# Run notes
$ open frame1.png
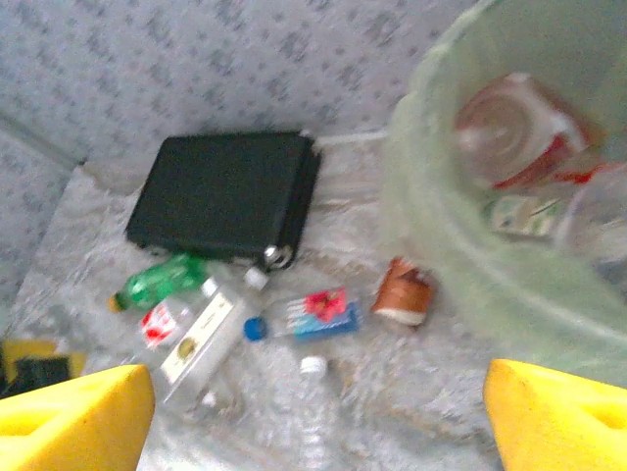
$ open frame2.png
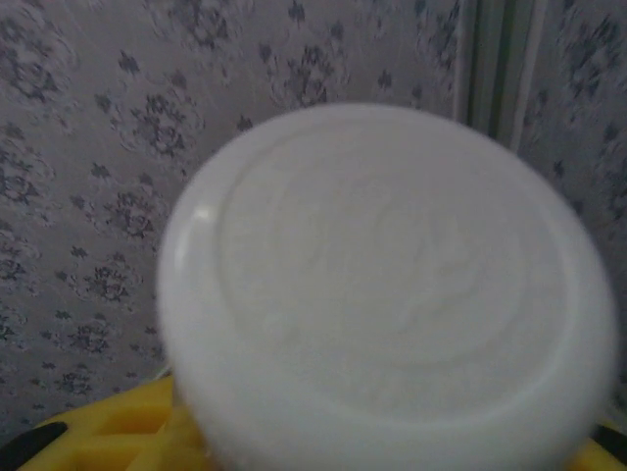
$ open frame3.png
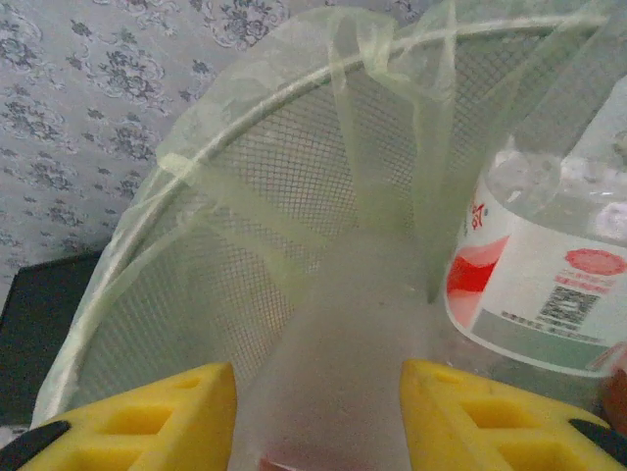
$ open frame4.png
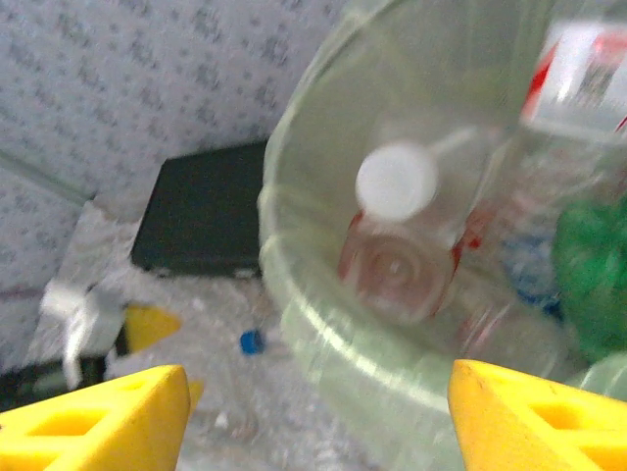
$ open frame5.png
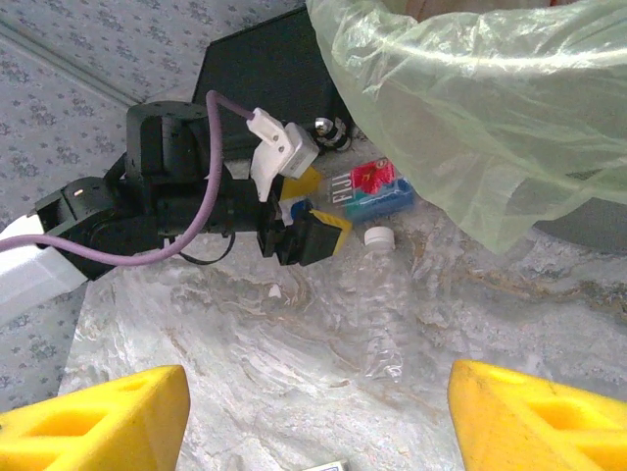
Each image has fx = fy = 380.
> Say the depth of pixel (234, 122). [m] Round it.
0.55 m.
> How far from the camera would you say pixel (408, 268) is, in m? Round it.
0.41 m.
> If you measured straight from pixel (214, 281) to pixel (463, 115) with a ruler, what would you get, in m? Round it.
0.51 m.
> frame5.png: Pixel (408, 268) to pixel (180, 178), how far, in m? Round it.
0.24 m.
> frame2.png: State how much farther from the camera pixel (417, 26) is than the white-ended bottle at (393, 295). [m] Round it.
0.22 m.
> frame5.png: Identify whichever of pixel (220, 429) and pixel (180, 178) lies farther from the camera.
Pixel (220, 429).
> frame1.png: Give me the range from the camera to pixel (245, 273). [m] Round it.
0.58 m.
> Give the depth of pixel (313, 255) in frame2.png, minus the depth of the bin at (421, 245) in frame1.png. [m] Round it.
-0.14 m.
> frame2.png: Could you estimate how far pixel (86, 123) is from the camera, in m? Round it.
0.27 m.
